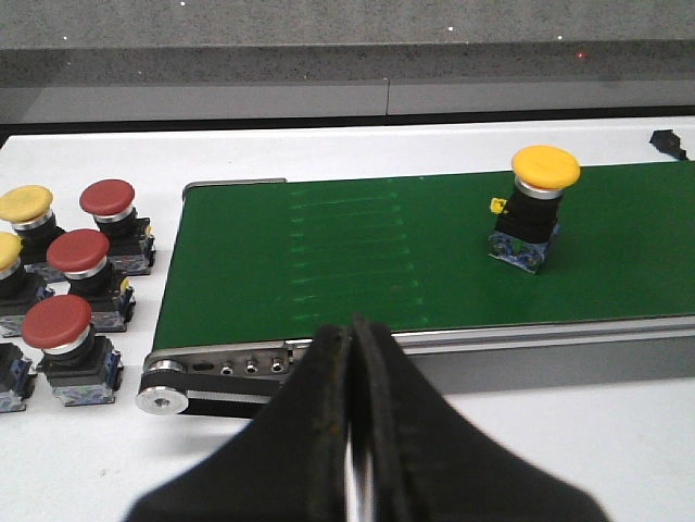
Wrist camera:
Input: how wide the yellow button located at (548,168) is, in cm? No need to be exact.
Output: 4 centimetres
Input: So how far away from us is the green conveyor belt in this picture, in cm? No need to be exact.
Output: 36 centimetres
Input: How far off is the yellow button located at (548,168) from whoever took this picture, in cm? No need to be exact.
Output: 31 centimetres
